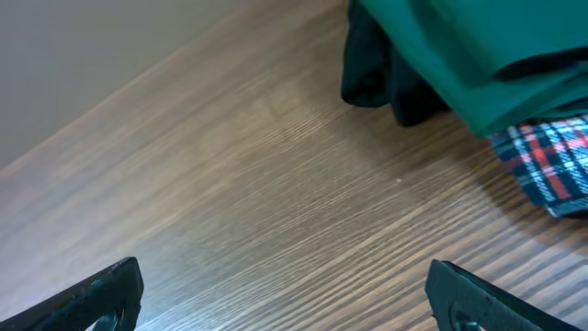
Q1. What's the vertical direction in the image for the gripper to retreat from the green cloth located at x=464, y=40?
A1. Down

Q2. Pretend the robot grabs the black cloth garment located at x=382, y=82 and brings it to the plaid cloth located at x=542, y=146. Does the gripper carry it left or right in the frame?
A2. Right

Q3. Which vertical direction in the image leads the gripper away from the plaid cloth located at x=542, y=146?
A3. Down

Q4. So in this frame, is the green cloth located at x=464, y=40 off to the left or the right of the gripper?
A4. Right

